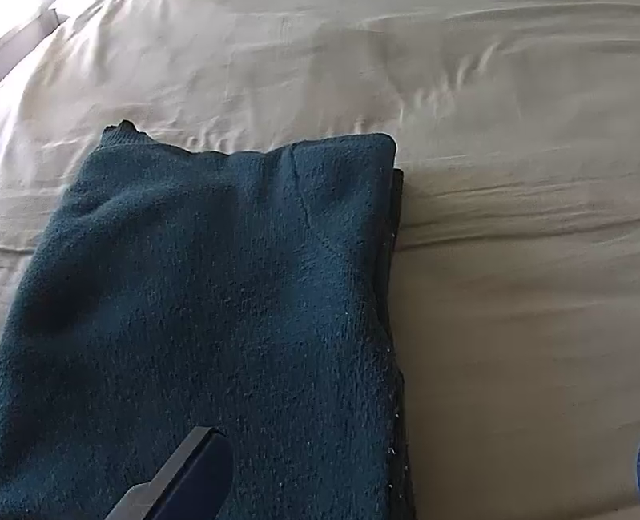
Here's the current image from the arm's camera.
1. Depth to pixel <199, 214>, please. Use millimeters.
Somewhere near 290 mm.
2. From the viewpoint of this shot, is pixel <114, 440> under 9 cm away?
No.
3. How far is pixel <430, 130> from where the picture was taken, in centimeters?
Depth: 37.9 cm.
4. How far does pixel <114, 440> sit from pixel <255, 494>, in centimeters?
Around 7.7 cm, point to point.
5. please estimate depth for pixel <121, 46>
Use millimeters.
It's 678 mm away.
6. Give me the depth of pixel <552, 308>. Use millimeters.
Looks like 249 mm.
